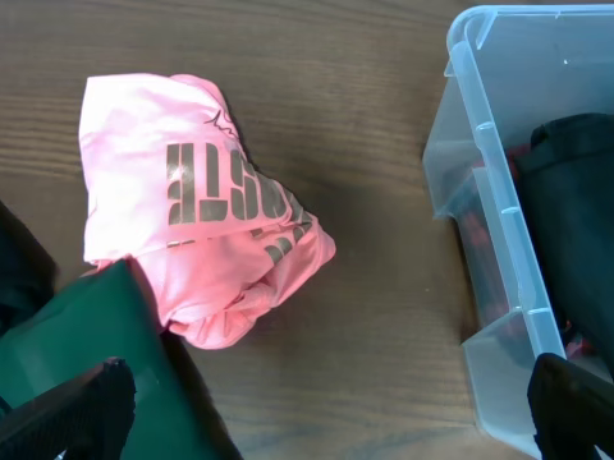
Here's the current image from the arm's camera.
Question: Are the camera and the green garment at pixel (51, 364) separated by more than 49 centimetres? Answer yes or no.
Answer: No

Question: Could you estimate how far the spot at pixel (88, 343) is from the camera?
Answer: 25.8 centimetres

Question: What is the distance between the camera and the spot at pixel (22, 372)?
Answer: 25.3 centimetres

